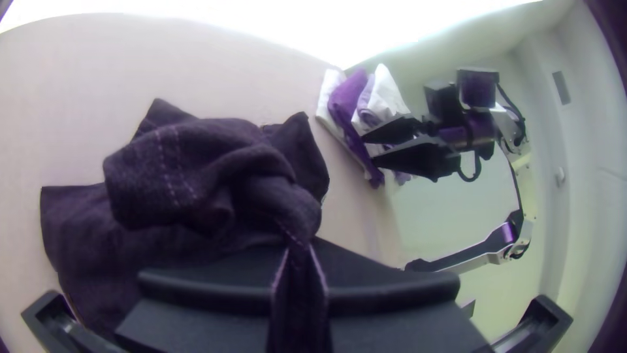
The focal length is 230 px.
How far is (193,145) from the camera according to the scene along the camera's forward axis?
3.21 inches

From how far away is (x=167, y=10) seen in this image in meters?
0.254

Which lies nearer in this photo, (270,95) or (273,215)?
(273,215)

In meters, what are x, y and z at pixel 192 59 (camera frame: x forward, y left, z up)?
(0.284, 0.161, 0.187)

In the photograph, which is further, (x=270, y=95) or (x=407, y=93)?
(x=407, y=93)

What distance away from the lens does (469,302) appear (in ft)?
2.329

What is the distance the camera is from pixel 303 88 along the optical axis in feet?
1.628

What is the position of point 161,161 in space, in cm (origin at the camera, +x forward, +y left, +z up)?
(7.5, 5.2, 0.7)

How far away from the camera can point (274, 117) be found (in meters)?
0.395

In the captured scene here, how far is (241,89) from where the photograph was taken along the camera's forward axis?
348mm

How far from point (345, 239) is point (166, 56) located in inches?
18.70

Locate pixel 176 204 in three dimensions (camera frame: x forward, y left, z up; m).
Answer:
(0.074, 0.044, -0.009)

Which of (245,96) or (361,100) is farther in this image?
(361,100)

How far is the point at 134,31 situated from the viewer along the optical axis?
208 millimetres

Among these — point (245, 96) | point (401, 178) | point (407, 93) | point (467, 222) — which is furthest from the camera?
point (407, 93)

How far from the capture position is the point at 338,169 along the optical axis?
20.37 inches

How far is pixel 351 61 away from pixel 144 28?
3.048ft

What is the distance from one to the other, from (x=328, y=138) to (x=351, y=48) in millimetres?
582

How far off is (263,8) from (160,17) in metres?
0.325

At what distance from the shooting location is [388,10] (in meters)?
0.590

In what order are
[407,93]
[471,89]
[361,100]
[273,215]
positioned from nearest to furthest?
[273,215] → [471,89] → [361,100] → [407,93]

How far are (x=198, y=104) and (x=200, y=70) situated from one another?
65 mm

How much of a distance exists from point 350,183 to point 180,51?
0.459 meters
